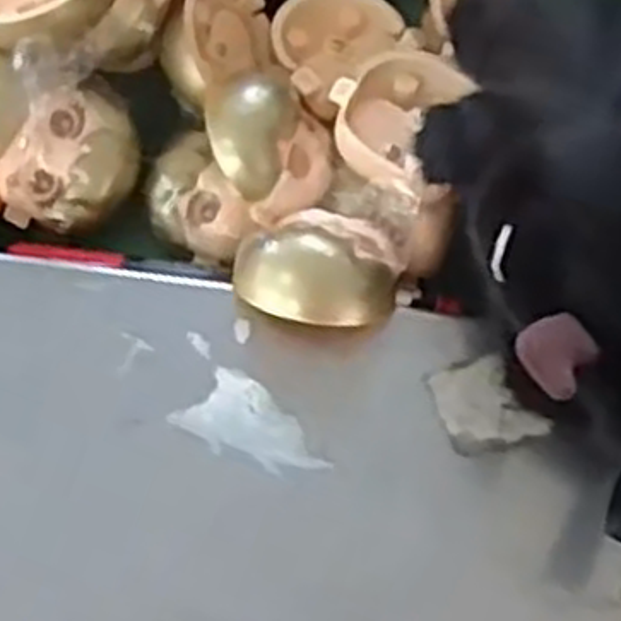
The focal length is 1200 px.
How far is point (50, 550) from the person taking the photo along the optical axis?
32.9cm

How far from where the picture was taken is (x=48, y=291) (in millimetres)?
353

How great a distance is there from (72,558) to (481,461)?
11.6cm

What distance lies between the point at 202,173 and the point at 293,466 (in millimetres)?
103

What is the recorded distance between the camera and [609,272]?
0.32 metres

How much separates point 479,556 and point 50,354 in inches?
5.21

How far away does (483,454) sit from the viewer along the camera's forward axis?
34.4cm

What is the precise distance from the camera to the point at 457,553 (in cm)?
33.6

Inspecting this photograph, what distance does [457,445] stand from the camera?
0.34 m

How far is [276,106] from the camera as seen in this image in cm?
36.7

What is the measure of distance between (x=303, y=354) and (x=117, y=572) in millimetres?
81

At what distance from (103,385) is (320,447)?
0.06 m

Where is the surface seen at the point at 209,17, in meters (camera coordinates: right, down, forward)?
(-0.034, -0.098, 0.395)

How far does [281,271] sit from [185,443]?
57mm

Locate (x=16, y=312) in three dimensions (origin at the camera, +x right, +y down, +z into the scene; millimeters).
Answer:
(-87, 1, 351)

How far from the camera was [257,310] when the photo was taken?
0.36 meters

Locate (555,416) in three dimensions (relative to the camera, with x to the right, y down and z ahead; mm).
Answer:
(68, 29, 346)

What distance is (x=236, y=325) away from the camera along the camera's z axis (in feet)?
1.17
